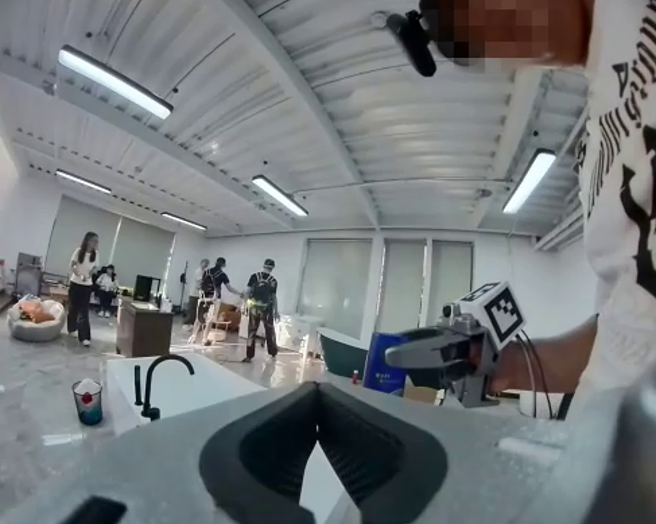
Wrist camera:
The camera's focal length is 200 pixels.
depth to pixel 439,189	272.4 centimeters
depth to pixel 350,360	293.4 centimeters
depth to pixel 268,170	283.5 centimeters
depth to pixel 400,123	178.5 centimeters
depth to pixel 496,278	307.5 centimeters
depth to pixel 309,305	443.1 centimeters
